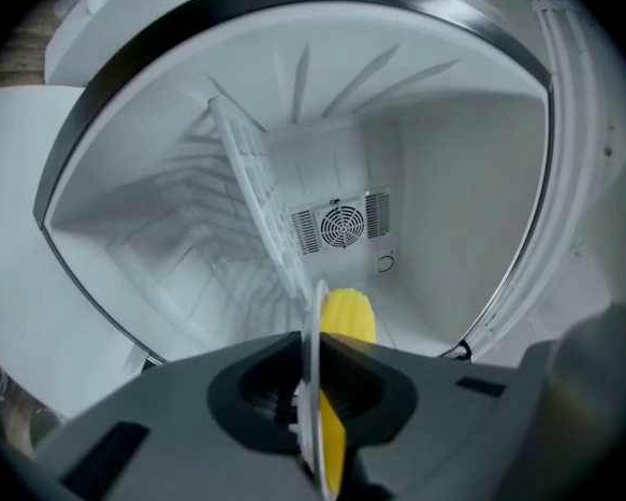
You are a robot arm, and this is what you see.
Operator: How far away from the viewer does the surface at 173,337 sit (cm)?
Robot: ~14.8 cm
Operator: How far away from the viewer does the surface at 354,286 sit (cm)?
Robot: ~37.8 cm
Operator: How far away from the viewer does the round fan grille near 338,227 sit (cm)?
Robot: ~28.5 cm
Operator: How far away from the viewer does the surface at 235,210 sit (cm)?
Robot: ~25.6 cm
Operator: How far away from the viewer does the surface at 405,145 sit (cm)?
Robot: ~22.0 cm
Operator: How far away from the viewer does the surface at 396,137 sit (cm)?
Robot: ~21.6 cm
